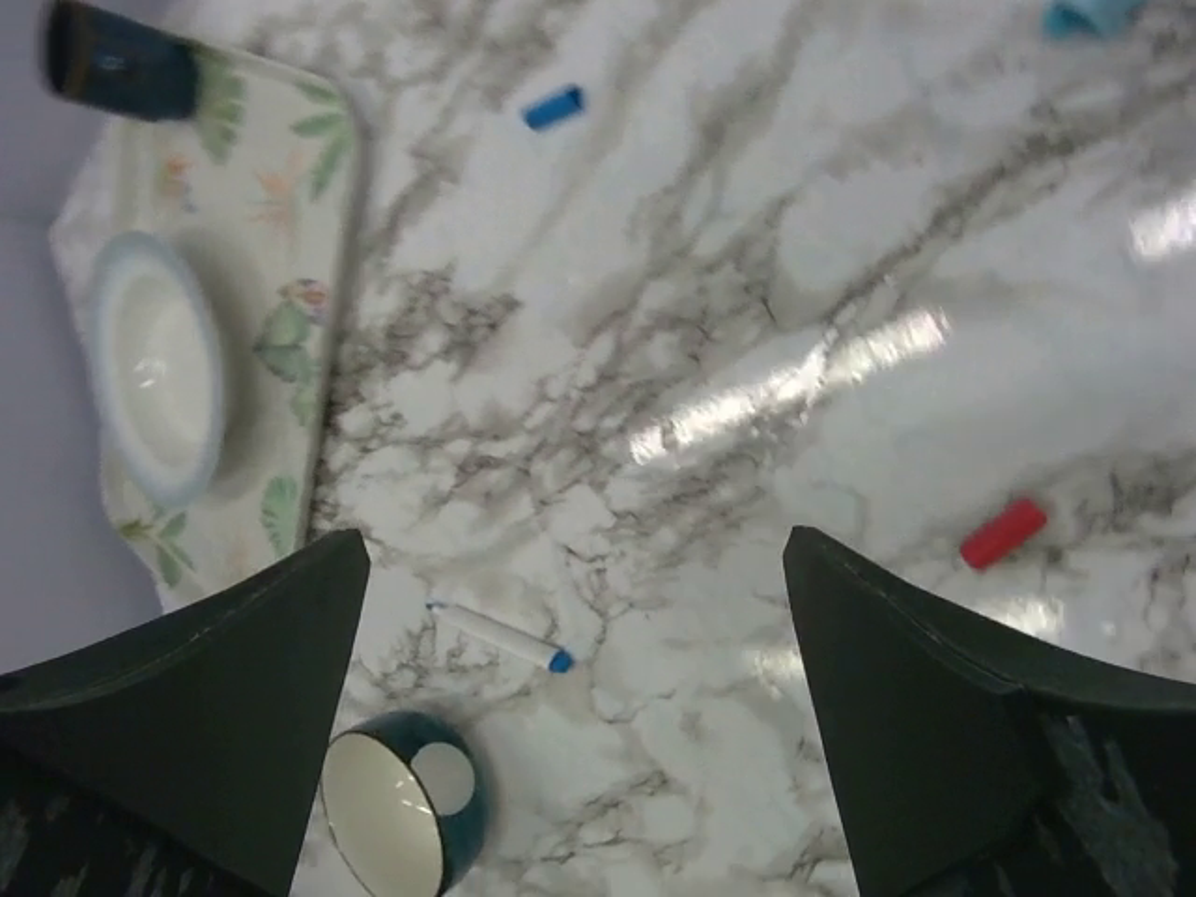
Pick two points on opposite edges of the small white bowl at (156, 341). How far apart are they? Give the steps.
True size ≈ 20.2 cm
Edge pixels: (148, 234), (165, 505)
Size in the image = √((165 - 148)² + (505 - 234)²) = 272 px
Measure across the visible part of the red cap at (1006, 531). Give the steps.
True size ≈ 3.2 cm
Edge pixels: (965, 562), (1039, 507)
Size in the image = √((1039 - 965)² + (562 - 507)²) = 92 px
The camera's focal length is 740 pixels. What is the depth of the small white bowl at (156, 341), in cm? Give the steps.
Distance from the camera = focal length × true size / size in the image = 740 × 20.2 / 272 = 55.0 cm
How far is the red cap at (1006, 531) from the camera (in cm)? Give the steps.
Distance from the camera = focal length × true size / size in the image = 740 × 3.2 / 92 = 25.7 cm
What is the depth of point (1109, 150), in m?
0.239
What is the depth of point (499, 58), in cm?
37.8
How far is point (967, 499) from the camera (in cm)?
27.9
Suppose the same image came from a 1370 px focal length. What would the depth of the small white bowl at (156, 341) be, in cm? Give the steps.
Distance from the camera = focal length × true size / size in the image = 1370 × 20.2 / 272 = 101.7 cm
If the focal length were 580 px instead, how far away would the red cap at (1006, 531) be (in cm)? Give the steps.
Distance from the camera = focal length × true size / size in the image = 580 × 3.2 / 92 = 20.2 cm
